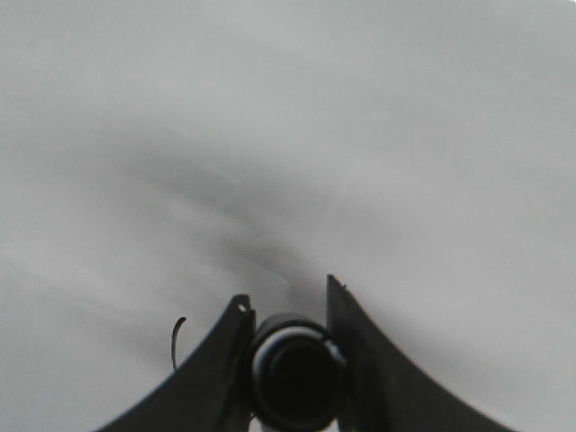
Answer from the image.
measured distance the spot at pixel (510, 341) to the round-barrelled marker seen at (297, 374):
13.2 centimetres.
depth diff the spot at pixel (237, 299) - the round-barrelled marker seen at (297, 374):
2.8 centimetres.
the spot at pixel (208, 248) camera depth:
19.2 centimetres.
